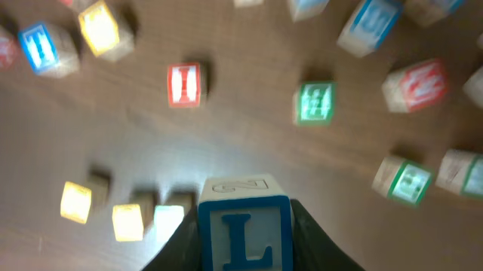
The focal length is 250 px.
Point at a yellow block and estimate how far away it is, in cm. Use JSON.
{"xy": [78, 194], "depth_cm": 25.0}
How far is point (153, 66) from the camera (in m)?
0.257
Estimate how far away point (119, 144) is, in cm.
27.1
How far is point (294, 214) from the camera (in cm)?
8.0
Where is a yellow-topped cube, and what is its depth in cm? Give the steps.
Position in the image: (126, 213)
Opposite edges: (113, 224), (142, 221)
Span in pixels = √((142 - 113)² + (224 - 221)²) = 29 px
Real span ≈ 3.0 cm
Depth = focal length × real span / span in pixels = 250 × 3.0 / 29 = 25.9 cm
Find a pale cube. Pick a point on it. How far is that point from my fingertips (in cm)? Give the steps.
Where the fingertips would meet: at (238, 223), depth ≈ 9.5 cm
Pale cube: at (244, 206), depth ≈ 8.0 cm
Ahead = object depth - fingertip depth = 8.0 - 9.5 = -1.5 cm
Right of the fingertips ≈ 0.2 cm
Down from the fingertips ≈ -1.1 cm
Distance = √(ahead² + right² + down²) = √((-1.5)² + 0.2² + (-1.1)²) = 1.9 cm
